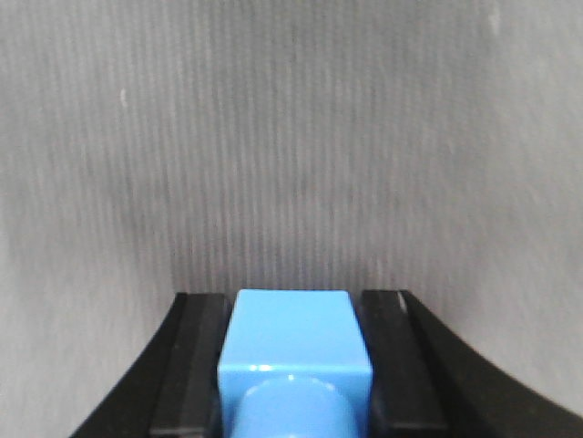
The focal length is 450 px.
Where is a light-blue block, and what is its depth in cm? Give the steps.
Position in the image: (296, 370)
Edge pixels: (219, 363), (370, 363)
Size in pixels = 370 − 219 = 151 px
Actual size ≈ 2.9 cm
Depth = focal length × actual size ÷ size in pixels = 450 × 2.9 ÷ 151 = 8.6 cm
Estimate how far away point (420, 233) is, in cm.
11.9
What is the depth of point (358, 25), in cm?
10.5
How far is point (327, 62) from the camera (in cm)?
10.8
